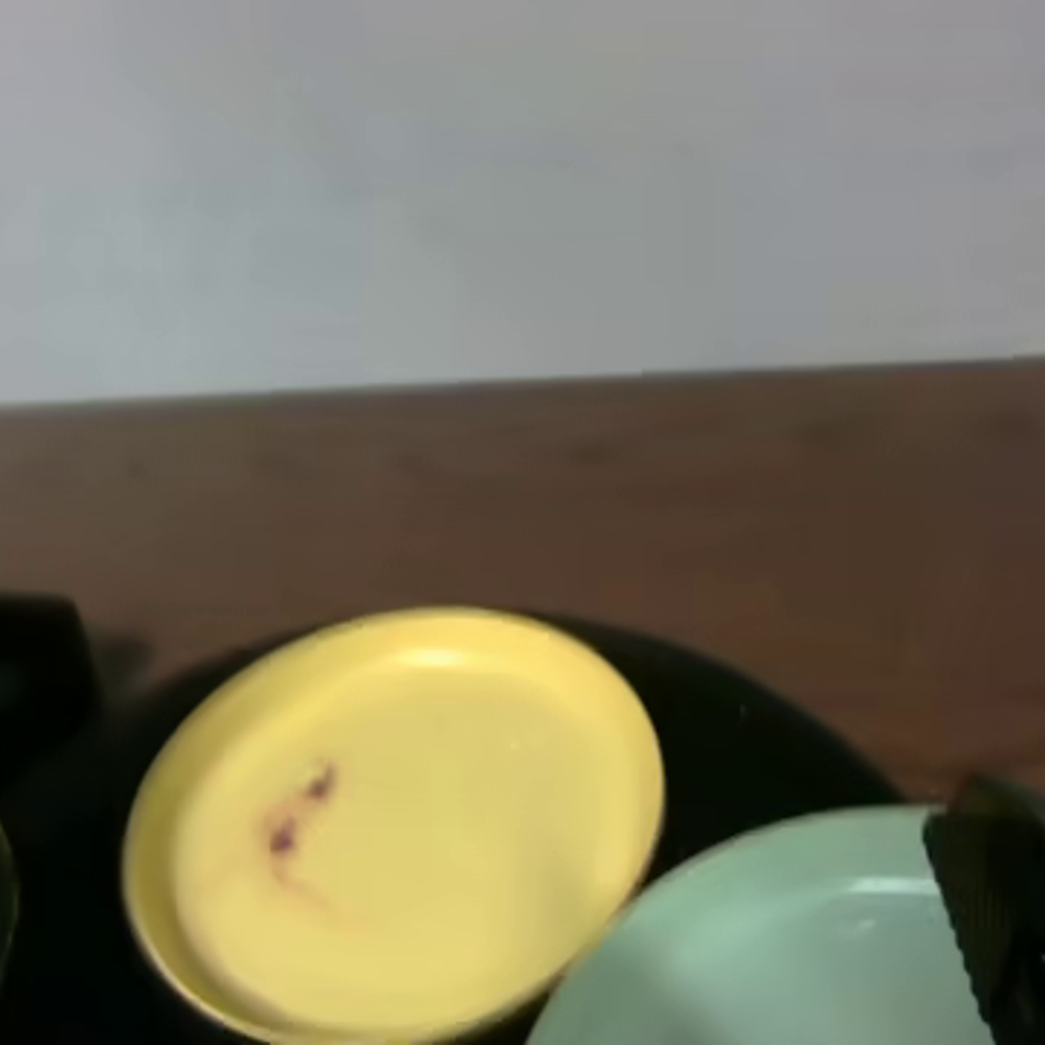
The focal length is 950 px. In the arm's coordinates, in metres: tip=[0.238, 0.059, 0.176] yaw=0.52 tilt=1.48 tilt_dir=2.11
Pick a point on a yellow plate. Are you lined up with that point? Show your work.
Yellow plate: at (393, 825)
Going straight down, the gripper lands: below the picture
Error right in the picture: about -0.052 m
Error up in the picture: about 0.173 m
Picture right, in the arm's axes = (cos(yaw), sin(yaw)) = (cos(0.52), sin(0.52)) = (0.868, 0.497)
Picture up, in the arm's axes = (-sin(yaw), cos(yaw)) = (-0.497, 0.868)
Move = error right * picture right + error up * picture up = -0.052 * (0.868, 0.497) + 0.173 * (-0.497, 0.868) = (-0.131, 0.124) m
Target = tip + move = (0.238, 0.059) + (-0.131, 0.124) = (0.107, 0.183) m
Distance to move = sqrt((-0.131)^2 + 0.124^2) = 0.180 m
Lined up (within 0.02 m)? 0.180 >= 0.02, so no
